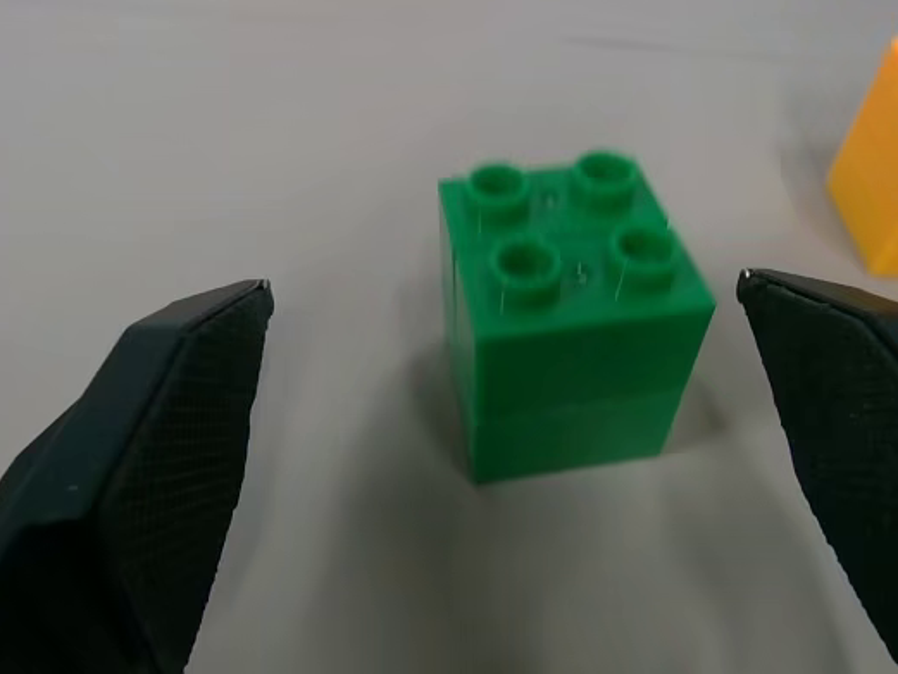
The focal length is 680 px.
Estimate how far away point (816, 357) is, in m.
0.08
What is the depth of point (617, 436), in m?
0.11
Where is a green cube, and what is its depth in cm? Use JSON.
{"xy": [581, 304], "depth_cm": 9.0}
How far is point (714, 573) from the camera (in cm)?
9.7
